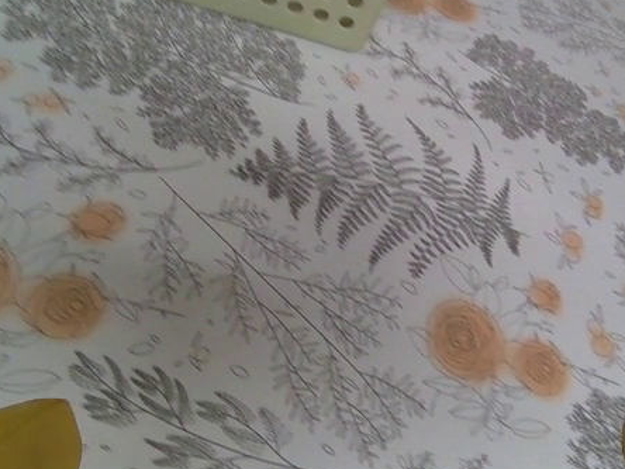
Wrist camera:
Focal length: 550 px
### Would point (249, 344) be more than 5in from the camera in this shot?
Yes

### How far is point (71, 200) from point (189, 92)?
3.3in

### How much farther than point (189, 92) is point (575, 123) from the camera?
2.6in

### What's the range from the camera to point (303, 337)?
9.5in

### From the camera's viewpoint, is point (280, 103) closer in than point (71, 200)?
No

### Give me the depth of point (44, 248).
9.1in

